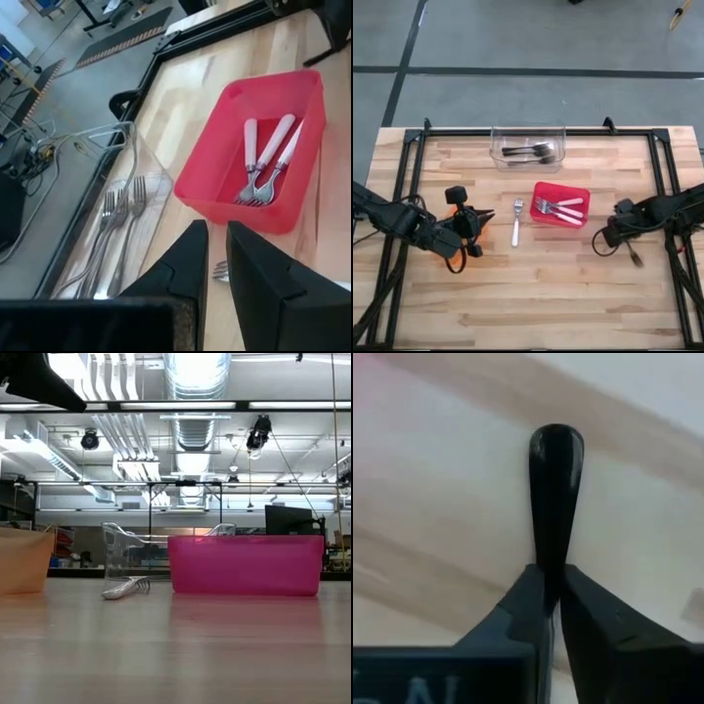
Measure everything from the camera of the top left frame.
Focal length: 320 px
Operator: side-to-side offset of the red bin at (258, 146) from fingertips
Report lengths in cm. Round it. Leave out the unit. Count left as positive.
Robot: -8
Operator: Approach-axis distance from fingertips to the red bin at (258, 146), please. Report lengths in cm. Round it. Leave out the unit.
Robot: 31
